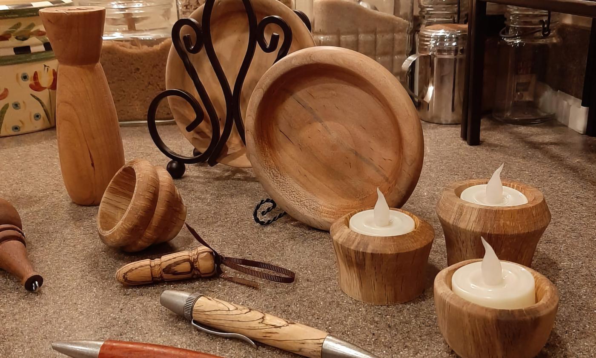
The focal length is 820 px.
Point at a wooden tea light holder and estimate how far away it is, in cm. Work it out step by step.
Location: (381, 253)
Opposite edges: (357, 210), (408, 300)
Span in pixels = sqrt((408 - 357)**2 + (300 - 210)**2) = 103 px
True span ~ 5.7 cm
Distance = focal length * true span / span in pixels = 820 * 5.7 / 103 = 45.4 cm
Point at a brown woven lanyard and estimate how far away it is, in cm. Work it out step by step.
Location: (245, 267)
Opposite edges: (186, 225), (290, 282)
Span in pixels = sqrt((290 - 186)**2 + (282 - 225)**2) = 119 px
True span ~ 7.3 cm
Distance = focal length * true span / span in pixels = 820 * 7.3 / 119 = 50.3 cm
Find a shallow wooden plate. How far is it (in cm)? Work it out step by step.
Location: (332, 134)
Opposite edges: (257, 86), (414, 186)
Span in pixels = sqrt((414 - 257)**2 + (186 - 86)**2) = 186 px
True span ~ 12.3 cm
Distance = focal length * true span / span in pixels = 820 * 12.3 / 186 = 54.2 cm
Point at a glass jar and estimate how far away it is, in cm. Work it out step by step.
Location: (524, 65)
Opposite edges: (517, 123), (530, 10)
Span in pixels = sqrt((530 - 517)**2 + (123 - 10)**2) = 114 px
True span ~ 11.5 cm
Distance = focal length * true span / span in pixels = 820 * 11.5 / 114 = 82.7 cm
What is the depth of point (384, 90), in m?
0.506
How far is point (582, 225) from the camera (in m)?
0.550
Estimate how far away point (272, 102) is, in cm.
56.0
